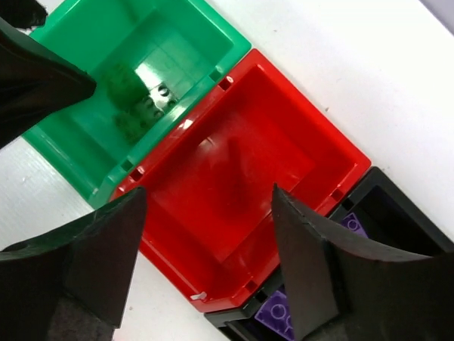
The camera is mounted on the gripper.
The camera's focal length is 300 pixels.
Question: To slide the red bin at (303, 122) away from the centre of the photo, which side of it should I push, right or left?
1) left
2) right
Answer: 1

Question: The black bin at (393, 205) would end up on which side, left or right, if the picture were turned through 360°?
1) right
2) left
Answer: 1

